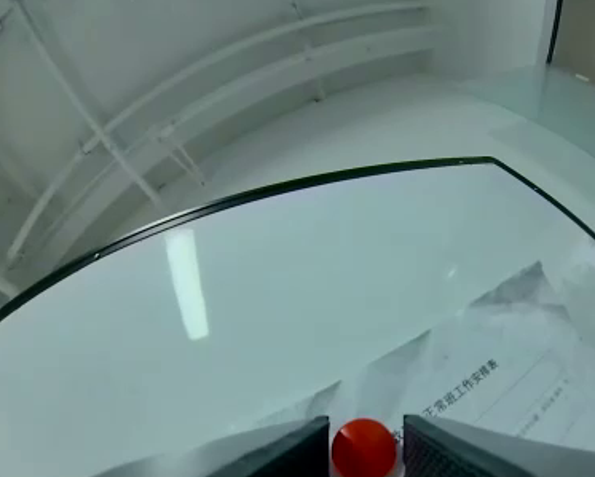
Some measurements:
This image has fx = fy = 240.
Q: Quick one: how much further out is point (233,291) than the magnet near (366,449) (inches)? Answer in a sentence.
A: Measured from the camera, point (233,291) sits behind the magnet near (366,449) by 3.1 in.
Q: Quick one: how much further out is point (174,246) than point (367,337) (inches)? Answer in a sentence.
A: Measured from the camera, point (174,246) sits behind point (367,337) by 3.0 in.
Q: Quick one: how much further out is point (385,109) than point (464,273) (inches)? Answer in a sentence.
A: Measured from the camera, point (385,109) sits behind point (464,273) by 50.7 in.
Q: Quick one: how much further out is point (324,139) than point (431,316) (inches)? Answer in a sentence.
A: Measured from the camera, point (324,139) sits behind point (431,316) by 49.4 in.
Q: Measure the straight-line distance from the magnet near (366,449) to point (174,246). Measure in inches. Answer in a sentence.
A: Measured in 3D, the distance from the magnet near (366,449) to point (174,246) is 7.6 in.
Q: Straight-line distance, point (367,337) to point (385,109) (inches)? Answer in a sentence.
A: The Euclidean distance from point (367,337) to point (385,109) measures 65.2 in.
